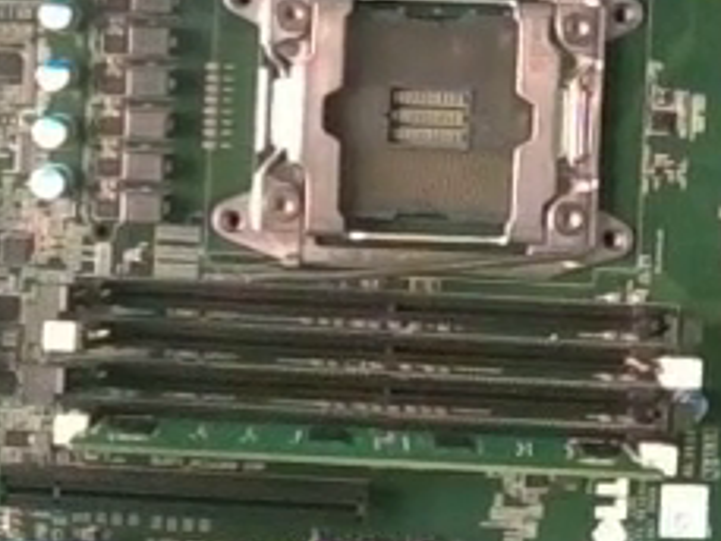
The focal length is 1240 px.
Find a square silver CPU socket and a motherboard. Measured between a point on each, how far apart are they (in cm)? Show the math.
Square silver CPU socket: at (429, 89), depth ≈ 30.7 cm
Motherboard: at (366, 136), depth ≈ 30.7 cm
Offset across the image ≈ 1.9 cm
Depth offset = 30.7 − 30.7 = 0.0 cm
Straight-line distance = √(offset across the image² + depth offset²) = √(1.9² + 0.0²) = 1.9 cm
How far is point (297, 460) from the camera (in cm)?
30.5
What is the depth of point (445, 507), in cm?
30.9
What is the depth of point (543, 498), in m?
0.308
